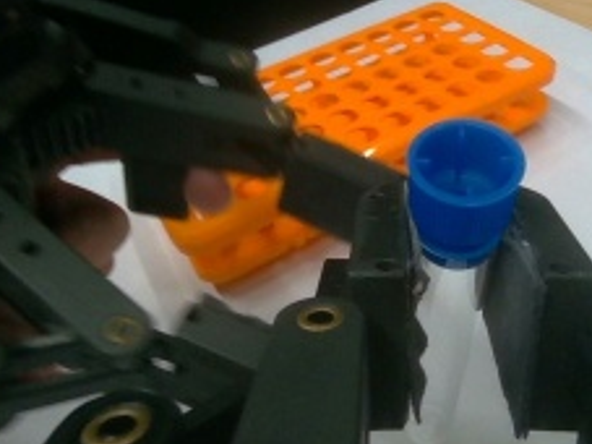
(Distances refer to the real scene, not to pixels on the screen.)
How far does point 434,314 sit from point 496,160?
26mm

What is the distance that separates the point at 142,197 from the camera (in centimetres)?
18.2

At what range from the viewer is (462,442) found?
8.87 inches

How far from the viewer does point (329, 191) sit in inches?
5.34

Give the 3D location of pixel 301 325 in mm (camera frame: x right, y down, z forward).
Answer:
(1, 11, 64)

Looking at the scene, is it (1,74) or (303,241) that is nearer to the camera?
(1,74)

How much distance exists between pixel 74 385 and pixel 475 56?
1.001 ft

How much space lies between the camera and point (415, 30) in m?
0.38

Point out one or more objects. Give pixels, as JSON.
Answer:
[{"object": "blue cap", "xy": [468, 186]}]

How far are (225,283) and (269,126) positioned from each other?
19.6 cm

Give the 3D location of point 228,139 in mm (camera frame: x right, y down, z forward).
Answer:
(-16, -20, 142)

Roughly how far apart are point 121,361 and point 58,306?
18 millimetres

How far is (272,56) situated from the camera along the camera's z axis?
493mm

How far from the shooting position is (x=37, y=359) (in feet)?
0.37

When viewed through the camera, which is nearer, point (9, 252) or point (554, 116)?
point (9, 252)

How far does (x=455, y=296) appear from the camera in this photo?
7.9 cm

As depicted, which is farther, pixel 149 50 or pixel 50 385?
pixel 149 50

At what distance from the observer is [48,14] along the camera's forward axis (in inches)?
6.08
